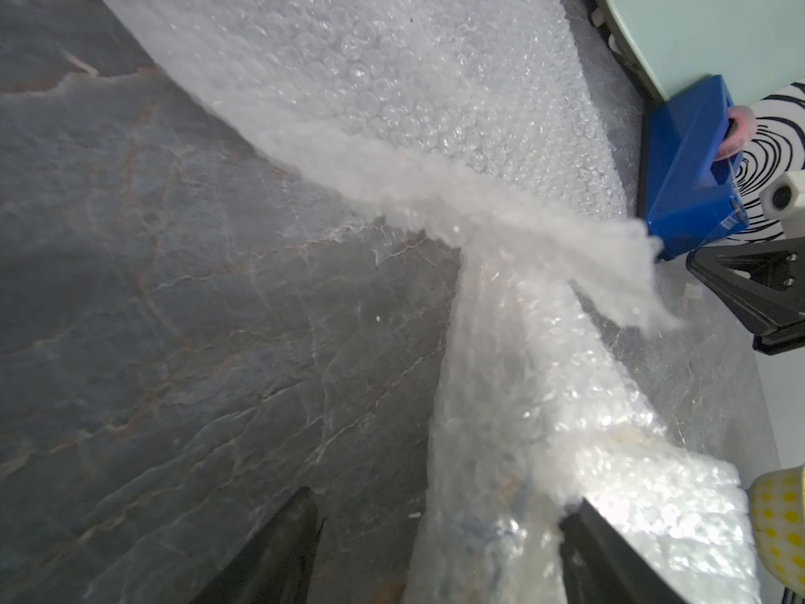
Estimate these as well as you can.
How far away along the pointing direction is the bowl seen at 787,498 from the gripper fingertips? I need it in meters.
roughly 0.132 meters

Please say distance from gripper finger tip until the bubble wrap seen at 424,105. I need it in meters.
roughly 0.146 meters

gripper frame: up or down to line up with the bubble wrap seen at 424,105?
up

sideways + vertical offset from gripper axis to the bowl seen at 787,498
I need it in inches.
12.4 inches to the right, then 7.5 inches down

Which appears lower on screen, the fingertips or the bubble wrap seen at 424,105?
the fingertips

